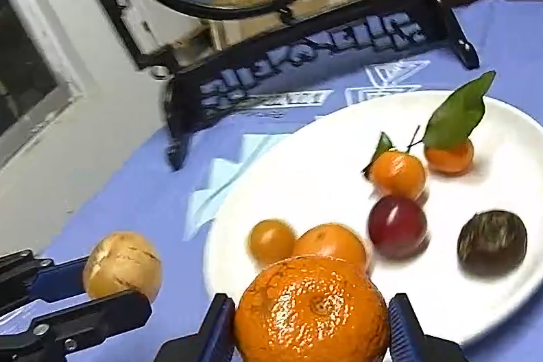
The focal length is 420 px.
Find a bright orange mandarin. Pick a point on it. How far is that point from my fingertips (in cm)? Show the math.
Where the fingertips would meet: pixel (317, 314), depth ≈ 12.9 cm
Bright orange mandarin: pixel (395, 171), depth ≈ 27.9 cm
Forward = object depth − fingertip depth = 27.9 − 12.9 = 15.0 cm
Right of the fingertips ≈ 5.4 cm
Down from the fingertips ≈ -5.4 cm
Total distance = √(forward² + right² + down²) = √(15.0² + 5.4² + (-5.4)²) = 16.8 cm
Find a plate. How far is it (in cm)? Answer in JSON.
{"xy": [308, 180], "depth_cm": 36.6}
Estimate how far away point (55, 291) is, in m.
0.186
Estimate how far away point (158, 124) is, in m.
1.474
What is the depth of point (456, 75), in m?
0.437
